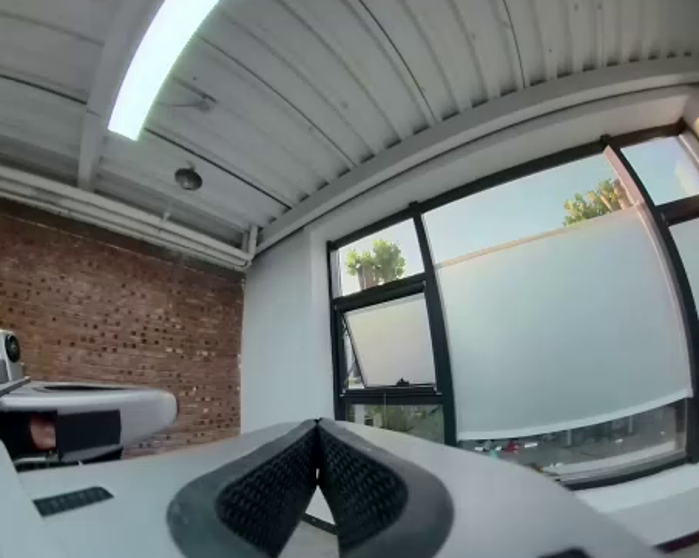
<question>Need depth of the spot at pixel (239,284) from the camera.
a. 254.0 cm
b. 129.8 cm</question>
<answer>a.</answer>
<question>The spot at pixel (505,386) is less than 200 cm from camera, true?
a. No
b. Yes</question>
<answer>b.</answer>
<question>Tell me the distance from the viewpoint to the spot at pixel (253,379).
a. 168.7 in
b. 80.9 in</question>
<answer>b.</answer>
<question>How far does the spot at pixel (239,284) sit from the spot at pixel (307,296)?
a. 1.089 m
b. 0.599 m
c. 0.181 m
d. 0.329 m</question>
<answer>a.</answer>
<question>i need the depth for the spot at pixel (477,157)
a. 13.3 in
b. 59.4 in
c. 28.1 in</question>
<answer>b.</answer>
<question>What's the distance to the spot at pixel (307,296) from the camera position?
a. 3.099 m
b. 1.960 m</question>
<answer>b.</answer>
